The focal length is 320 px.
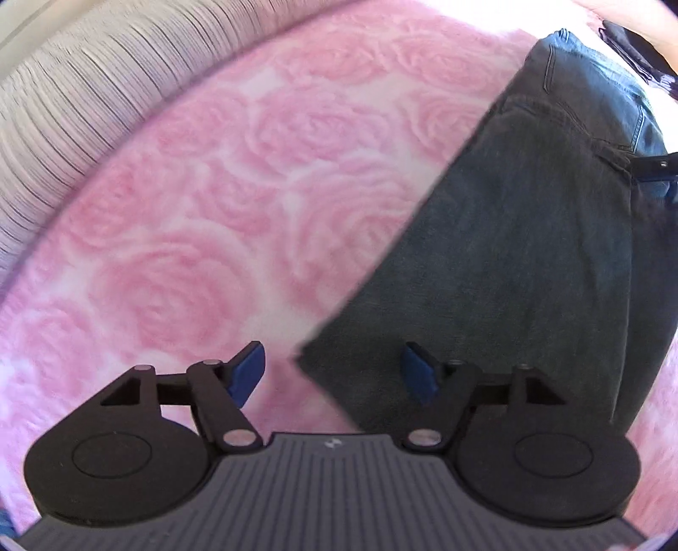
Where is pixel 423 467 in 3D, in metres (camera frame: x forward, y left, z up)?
(0.054, -0.017, -0.037)

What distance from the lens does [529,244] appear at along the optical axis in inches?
7.51

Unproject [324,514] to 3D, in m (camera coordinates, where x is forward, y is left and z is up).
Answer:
(0.043, 0.002, -0.040)

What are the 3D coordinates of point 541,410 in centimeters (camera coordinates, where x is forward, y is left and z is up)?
(6.4, -5.2, -3.3)

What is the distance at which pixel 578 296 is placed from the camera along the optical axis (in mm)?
174

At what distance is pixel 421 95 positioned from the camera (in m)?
0.252

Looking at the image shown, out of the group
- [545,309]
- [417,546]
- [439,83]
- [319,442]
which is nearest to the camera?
[417,546]

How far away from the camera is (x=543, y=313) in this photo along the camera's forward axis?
0.173 metres

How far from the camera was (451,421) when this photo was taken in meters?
0.069

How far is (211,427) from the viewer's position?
0.215 ft

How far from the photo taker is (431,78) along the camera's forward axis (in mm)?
262

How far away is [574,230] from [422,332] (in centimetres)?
15.0

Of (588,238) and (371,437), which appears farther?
(588,238)

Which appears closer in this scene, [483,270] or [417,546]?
[417,546]

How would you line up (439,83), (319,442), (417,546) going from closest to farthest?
(417,546) → (319,442) → (439,83)

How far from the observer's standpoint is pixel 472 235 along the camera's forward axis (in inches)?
7.78

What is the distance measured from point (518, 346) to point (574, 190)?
0.492 ft

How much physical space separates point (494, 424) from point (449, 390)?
0.021m

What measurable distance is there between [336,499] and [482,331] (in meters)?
0.155

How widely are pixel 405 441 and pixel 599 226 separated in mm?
248

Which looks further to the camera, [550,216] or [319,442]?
[550,216]

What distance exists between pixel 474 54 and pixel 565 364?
0.350 metres

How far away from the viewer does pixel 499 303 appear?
179 millimetres
